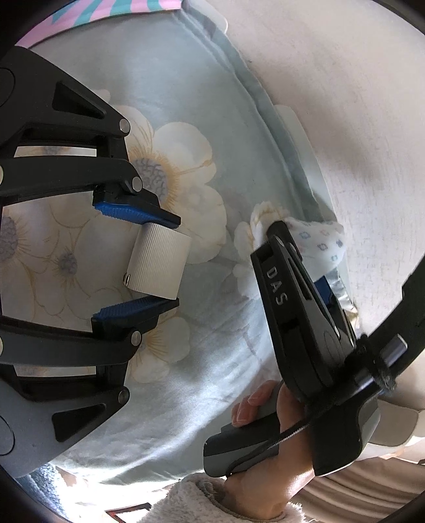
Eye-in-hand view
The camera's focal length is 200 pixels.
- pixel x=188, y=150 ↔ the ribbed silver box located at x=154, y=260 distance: 9.0 cm
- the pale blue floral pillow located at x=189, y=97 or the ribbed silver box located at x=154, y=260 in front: the ribbed silver box
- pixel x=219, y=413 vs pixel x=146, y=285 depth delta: 5.4 cm
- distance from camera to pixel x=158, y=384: 12.9 cm
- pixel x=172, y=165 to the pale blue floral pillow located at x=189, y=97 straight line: 6.9 cm
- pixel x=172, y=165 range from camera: 13.0 cm
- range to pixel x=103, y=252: 11.0 cm
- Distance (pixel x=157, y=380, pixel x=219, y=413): 7.6 cm
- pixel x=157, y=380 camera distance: 12.9 cm
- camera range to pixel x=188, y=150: 13.5 cm
